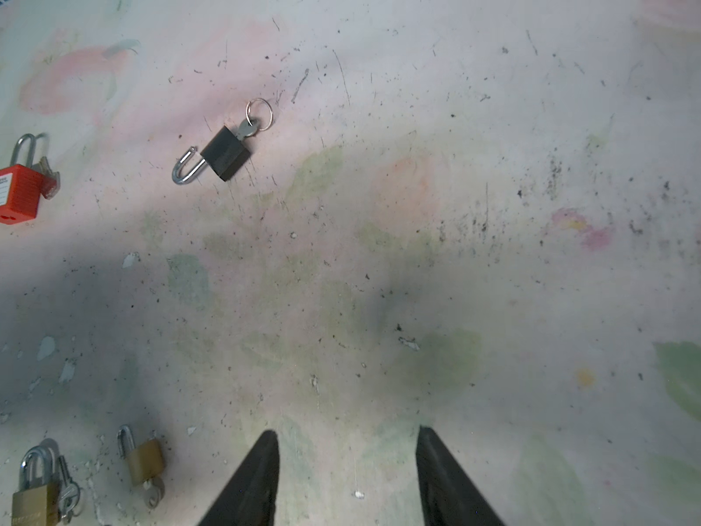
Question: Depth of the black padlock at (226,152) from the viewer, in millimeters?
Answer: Around 218mm.

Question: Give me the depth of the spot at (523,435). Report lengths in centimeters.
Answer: Roughly 14.1cm.

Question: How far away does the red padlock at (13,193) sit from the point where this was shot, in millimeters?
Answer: It's about 269mm away.

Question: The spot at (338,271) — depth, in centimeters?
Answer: 18.6cm, roughly.

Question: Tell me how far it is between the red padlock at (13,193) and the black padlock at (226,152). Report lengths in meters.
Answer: Best guess: 0.226m.

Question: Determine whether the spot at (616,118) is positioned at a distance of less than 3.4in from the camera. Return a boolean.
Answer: false

